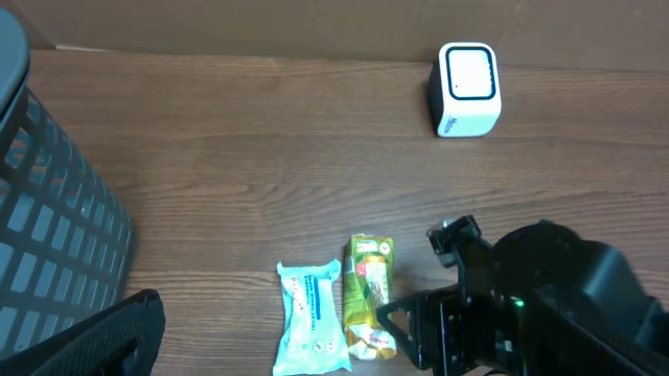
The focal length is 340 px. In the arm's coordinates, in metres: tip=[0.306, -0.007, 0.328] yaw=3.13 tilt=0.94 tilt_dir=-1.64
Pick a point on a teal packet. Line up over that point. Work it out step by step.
Teal packet: at (312, 354)
Spot straight below the gripper: (312, 350)
Gap right in the picture ≈ 0.000 m
Gap up in the picture ≈ -0.004 m
Picture right, in the arm's axes = (cos(yaw), sin(yaw)) = (cos(3.13), sin(3.13)) = (-1.000, 0.012)
Picture up, in the arm's axes = (-sin(yaw), cos(yaw)) = (-0.012, -1.000)
Move = gap right × picture right + gap up × picture up = 0.000 × (-1.000, 0.012) + (-0.004) × (-0.012, -1.000) = (0.000, 0.004) m
Goal = tip + move = (0.306, -0.007) + (0.000, 0.004) = (0.306, -0.003) m
Length of the move = √(0.000² + 0.004²) = 0.004 m
Lined up before moving (within 0.02 m)? 0.004 < 0.02, so yes
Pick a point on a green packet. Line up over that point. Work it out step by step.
Green packet: at (370, 250)
Spot straight below the gripper: (312, 350)
Gap right in the picture ≈ 0.064 m
Gap up in the picture ≈ 0.107 m
Picture right, in the arm's axes = (cos(yaw), sin(yaw)) = (cos(3.13), sin(3.13)) = (-1.000, 0.012)
Picture up, in the arm's axes = (-sin(yaw), cos(yaw)) = (-0.012, -1.000)
Move = gap right × picture right + gap up × picture up = 0.064 × (-1.000, 0.012) + 0.107 × (-0.012, -1.000) = (-0.065, -0.106) m
Goal = tip + move = (0.306, -0.007) + (-0.065, -0.106) = (0.241, -0.113) m
Length of the move = √((-0.065)² + (-0.106)²) = 0.124 m
Lined up before moving (within 0.02 m)? 0.124 ≥ 0.02, so no
